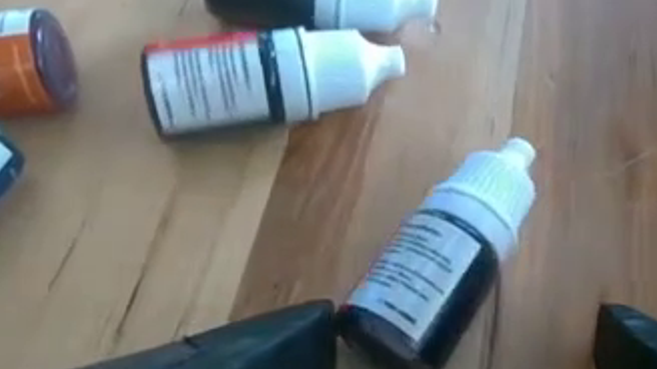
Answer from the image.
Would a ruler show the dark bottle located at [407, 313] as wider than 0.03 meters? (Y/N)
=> N.
